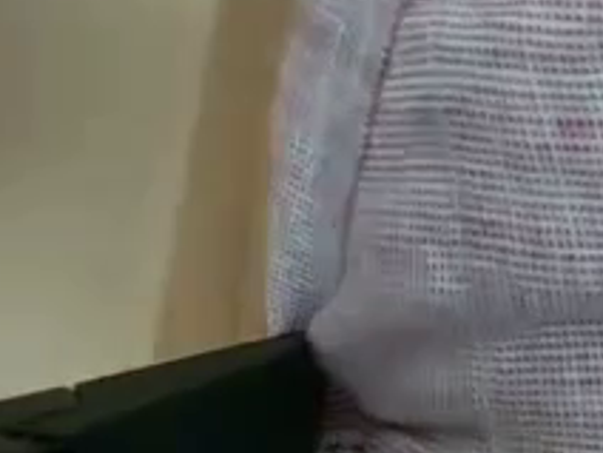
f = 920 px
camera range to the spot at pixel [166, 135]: 11 cm
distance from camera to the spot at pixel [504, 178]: 8 cm
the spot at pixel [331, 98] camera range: 9 cm
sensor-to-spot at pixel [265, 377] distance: 9 cm
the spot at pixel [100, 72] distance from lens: 11 cm
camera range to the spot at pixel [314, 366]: 10 cm
